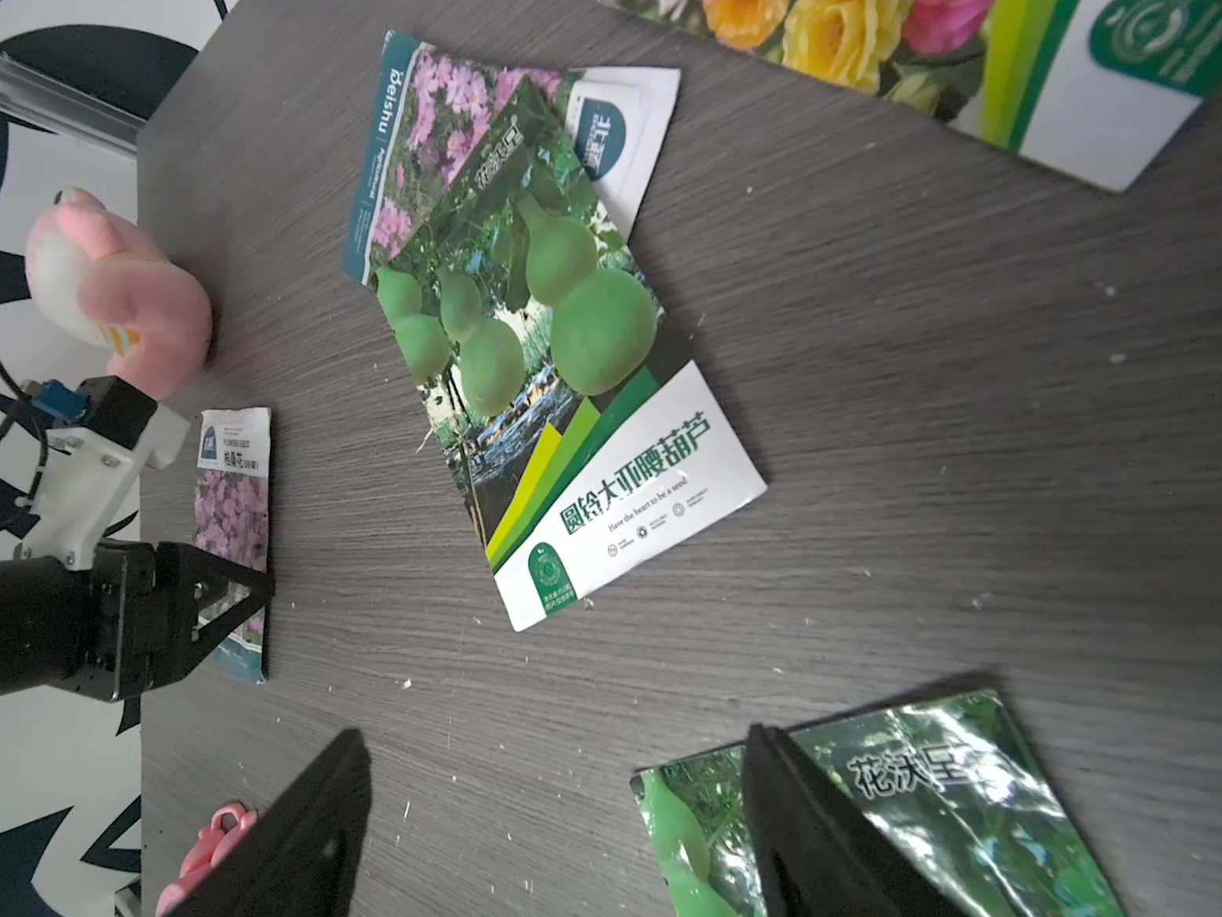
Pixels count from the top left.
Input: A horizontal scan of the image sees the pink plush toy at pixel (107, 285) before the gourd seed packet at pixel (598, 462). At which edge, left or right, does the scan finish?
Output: right
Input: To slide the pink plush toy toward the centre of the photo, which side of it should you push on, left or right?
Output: left
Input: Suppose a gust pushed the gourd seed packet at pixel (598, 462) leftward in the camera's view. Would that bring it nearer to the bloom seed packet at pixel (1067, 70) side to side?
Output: no
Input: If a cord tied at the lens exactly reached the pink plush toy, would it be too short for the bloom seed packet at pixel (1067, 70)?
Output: no
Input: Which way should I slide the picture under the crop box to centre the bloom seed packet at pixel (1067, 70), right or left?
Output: left
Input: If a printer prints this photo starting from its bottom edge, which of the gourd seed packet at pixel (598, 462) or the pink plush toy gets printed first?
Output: the gourd seed packet
